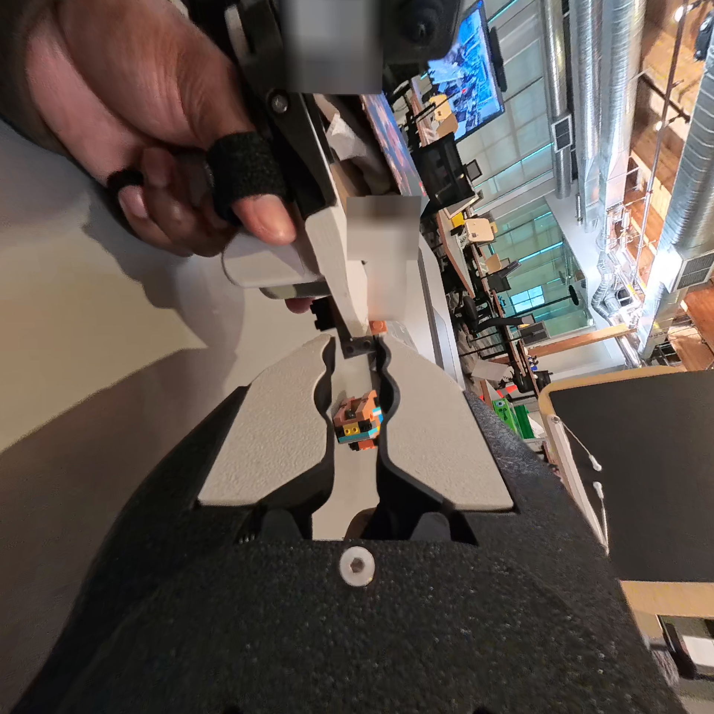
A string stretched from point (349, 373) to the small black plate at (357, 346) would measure 173 mm.
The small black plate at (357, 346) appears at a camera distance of 147 mm.
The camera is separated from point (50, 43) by 118 mm.
